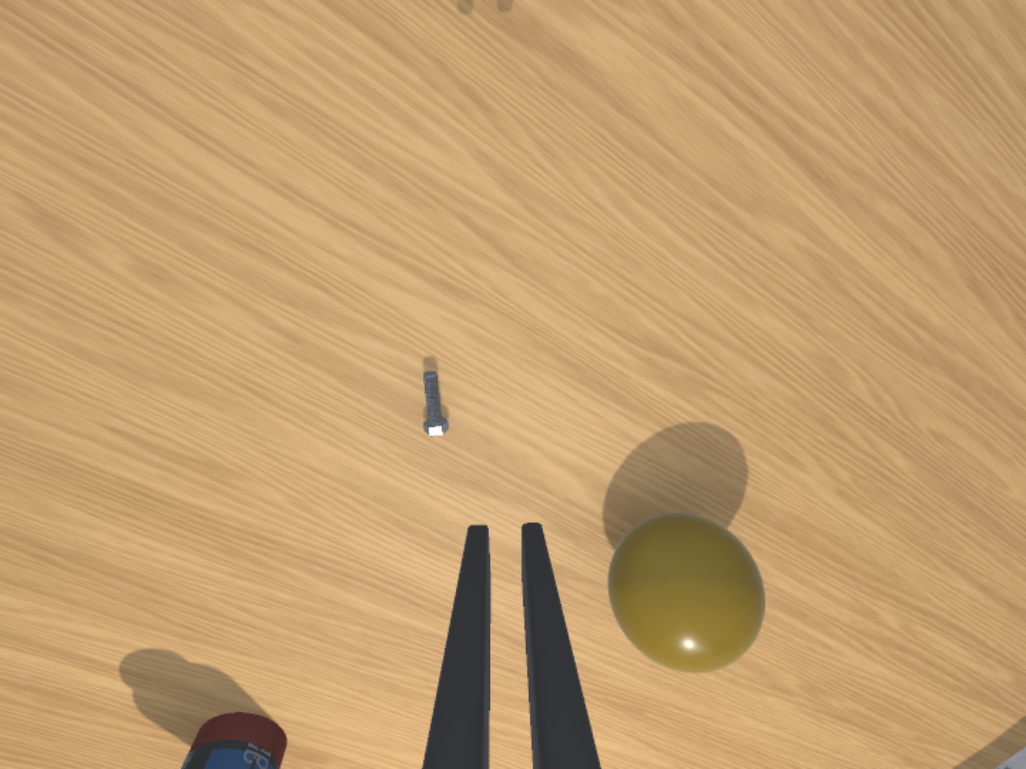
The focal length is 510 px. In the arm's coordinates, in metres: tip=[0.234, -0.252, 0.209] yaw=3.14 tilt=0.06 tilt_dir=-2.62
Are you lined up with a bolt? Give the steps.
Bolt: pixel (433, 406)
Where the gripper would land: (483, 348)
Gap right in the image ≈ -0.022 m
Gap up in the image ≈ -0.022 m
Image right, in the arm's axes = (cos(yaw), sin(yaw)) = (cos(3.14), sin(3.14)) = (-1.000, 0.002)
Image up, in the arm's axes = (-sin(yaw), cos(yaw)) = (-0.002, -1.000)
Move = gap right × image right + gap up × image up = -0.022 × (-1.000, 0.002) + (-0.022) × (-0.002, -1.000) = (0.022, 0.022) m
New position = tip + move = (0.234, -0.252) + (0.022, 0.022) = (0.256, -0.230) m
Length of the move = √(0.022² + 0.022²) = 0.031 m
Lined up (within 0.02 m)? 0.031 ≥ 0.02, so no
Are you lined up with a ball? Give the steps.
Ball: pixel (686, 593)
Where the gripper would land: (483, 348)
Gap right in the image ≈ 0.074 m
Gap up in the image ≈ -0.085 m
Image right, in the arm's axes = (cos(yaw), sin(yaw)) = (cos(3.14), sin(3.14)) = (-1.000, 0.002)
Image up, in the arm's axes = (-sin(yaw), cos(yaw)) = (-0.002, -1.000)
Move = gap right × image right + gap up × image up = 0.074 × (-1.000, 0.002) + (-0.085) × (-0.002, -1.000) = (-0.074, 0.085) m
New position = tip + move = (0.234, -0.252) + (-0.074, 0.085) = (0.160, -0.167) m
Length of the move = √((-0.074)² + 0.085²) = 0.113 m
Lined up (within 0.02 m)? 0.113 ≥ 0.02, so no
